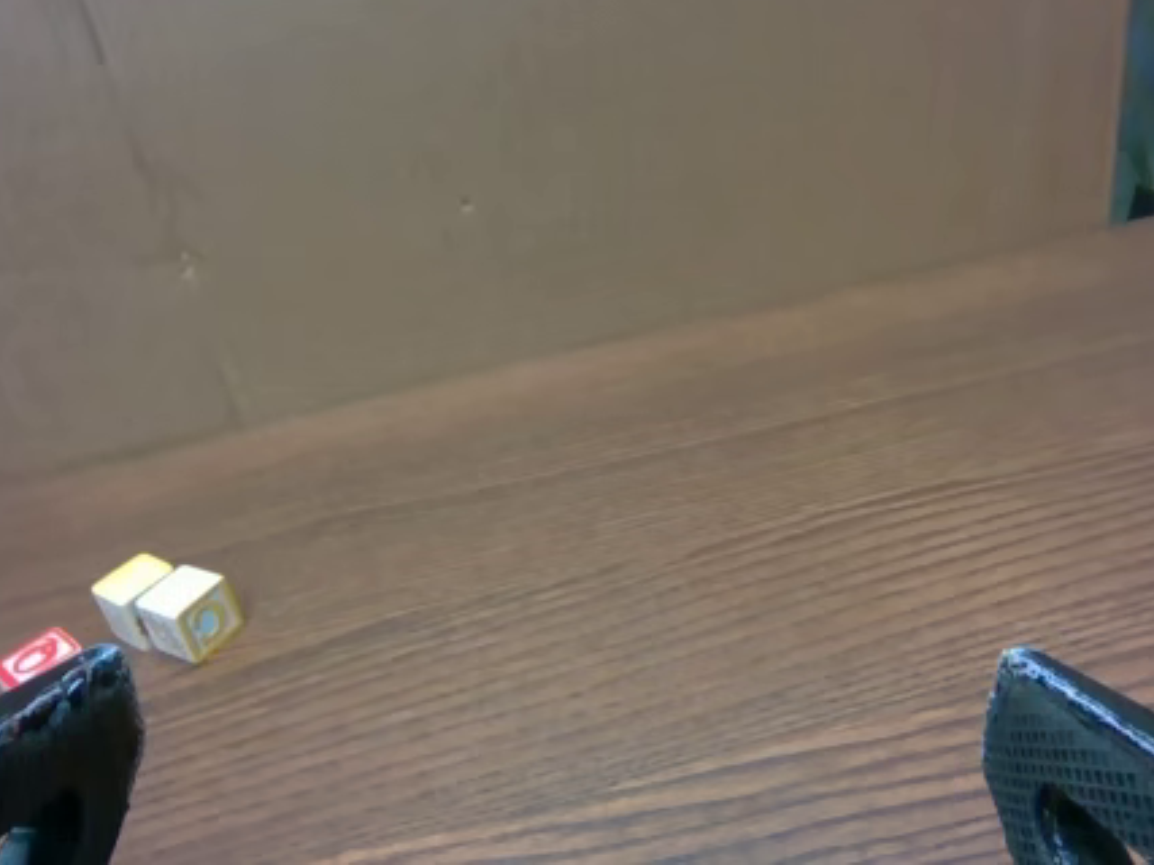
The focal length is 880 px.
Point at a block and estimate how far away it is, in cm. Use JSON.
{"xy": [190, 609], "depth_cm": 39.6}
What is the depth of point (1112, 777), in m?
0.074
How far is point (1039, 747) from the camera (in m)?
0.084
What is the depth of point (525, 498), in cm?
47.4
